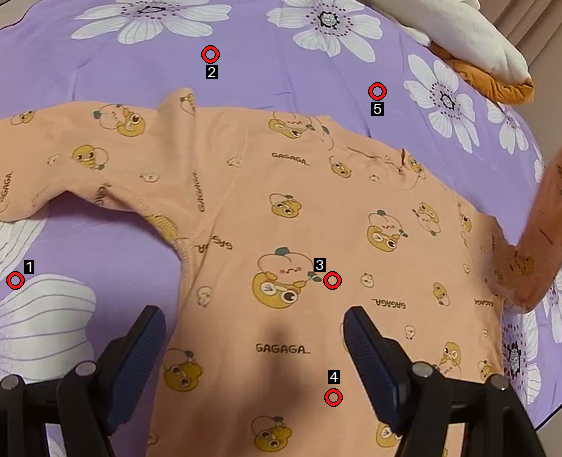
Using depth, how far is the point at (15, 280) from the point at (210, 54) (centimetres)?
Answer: roughly 32.2 centimeters
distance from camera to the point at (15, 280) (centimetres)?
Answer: roughly 12.1 centimeters
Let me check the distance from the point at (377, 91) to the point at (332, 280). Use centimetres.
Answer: roughly 35.3 centimeters
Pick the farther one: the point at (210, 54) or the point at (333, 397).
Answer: the point at (210, 54)
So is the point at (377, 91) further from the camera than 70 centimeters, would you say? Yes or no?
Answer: no
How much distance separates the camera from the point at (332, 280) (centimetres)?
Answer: roughly 20.7 centimeters
